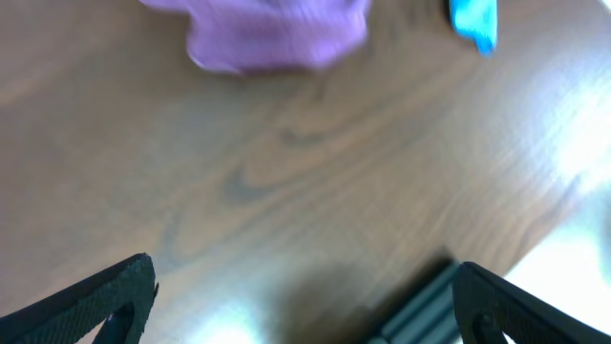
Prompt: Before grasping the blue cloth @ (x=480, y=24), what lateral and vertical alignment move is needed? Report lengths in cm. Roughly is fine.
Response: right 19; up 8

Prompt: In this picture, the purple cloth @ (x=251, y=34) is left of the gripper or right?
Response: left

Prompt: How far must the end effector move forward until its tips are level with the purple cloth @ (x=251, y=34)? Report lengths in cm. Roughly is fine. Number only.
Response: 24

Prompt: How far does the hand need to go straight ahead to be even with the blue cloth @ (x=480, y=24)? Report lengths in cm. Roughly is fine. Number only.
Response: 30

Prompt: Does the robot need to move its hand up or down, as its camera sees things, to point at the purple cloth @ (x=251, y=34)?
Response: up

